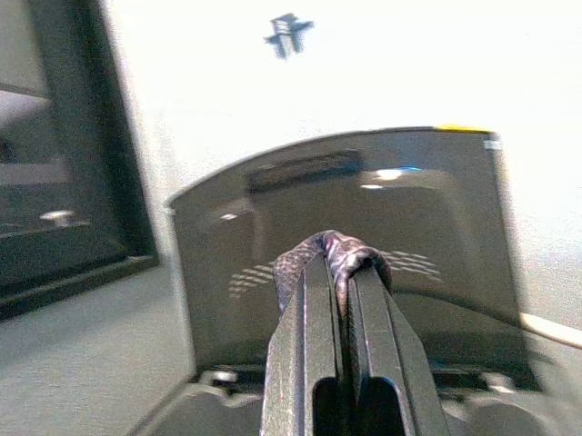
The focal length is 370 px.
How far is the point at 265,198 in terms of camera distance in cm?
46.1

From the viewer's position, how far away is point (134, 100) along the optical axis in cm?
73.1

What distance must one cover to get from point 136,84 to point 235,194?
41.5 centimetres

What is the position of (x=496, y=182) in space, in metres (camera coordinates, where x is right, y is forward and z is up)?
(0.215, 0.385, 0.033)

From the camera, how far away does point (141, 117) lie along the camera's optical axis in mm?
728

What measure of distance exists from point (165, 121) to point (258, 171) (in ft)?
1.15

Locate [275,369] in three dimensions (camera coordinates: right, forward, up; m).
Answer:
(-0.003, 0.069, -0.029)

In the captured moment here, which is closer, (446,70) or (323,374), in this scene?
(323,374)

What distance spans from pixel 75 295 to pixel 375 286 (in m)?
0.63

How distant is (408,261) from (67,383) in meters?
0.53

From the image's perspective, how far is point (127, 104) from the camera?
2.439ft

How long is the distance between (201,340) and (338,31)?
1.663ft

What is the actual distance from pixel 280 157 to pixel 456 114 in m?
0.27

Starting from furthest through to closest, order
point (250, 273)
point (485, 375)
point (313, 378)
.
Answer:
point (250, 273), point (485, 375), point (313, 378)

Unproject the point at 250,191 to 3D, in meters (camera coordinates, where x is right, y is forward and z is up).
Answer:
(-0.051, 0.467, 0.029)

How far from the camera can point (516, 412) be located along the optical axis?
34.3cm

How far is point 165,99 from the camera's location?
710 mm

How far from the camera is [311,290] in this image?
85 millimetres

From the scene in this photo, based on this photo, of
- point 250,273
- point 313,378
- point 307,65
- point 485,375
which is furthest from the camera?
point 307,65

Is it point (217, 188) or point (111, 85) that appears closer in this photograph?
point (217, 188)

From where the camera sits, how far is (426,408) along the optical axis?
0.06 meters

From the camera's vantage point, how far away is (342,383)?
7.0 centimetres
